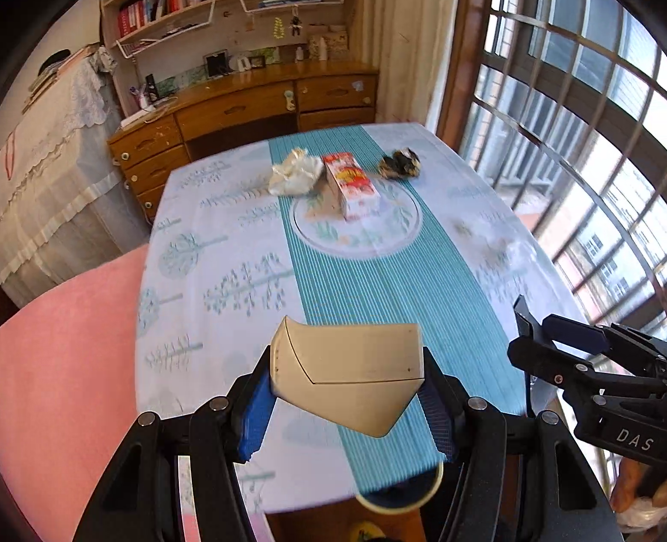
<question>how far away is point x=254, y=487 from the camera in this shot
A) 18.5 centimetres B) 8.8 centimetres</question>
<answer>A</answer>
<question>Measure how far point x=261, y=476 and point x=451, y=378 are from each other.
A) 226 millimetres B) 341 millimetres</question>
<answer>A</answer>
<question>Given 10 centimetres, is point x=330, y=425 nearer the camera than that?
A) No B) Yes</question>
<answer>A</answer>
